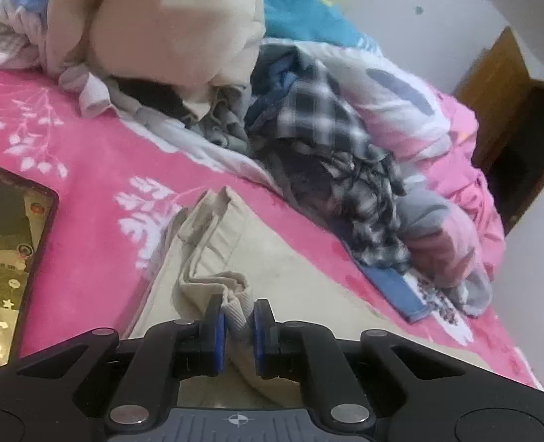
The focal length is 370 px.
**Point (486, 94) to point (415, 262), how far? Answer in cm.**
223.1 centimetres or so.

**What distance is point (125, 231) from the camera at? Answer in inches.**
9.4 inches or so.

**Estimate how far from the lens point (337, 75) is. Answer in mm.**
631 millimetres.

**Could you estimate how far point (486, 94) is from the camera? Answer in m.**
The camera is 2.289 metres from point (486, 94).

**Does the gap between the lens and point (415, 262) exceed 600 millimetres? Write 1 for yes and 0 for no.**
1

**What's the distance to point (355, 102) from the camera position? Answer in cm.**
Point (355, 102) sits about 65.7 centimetres away.

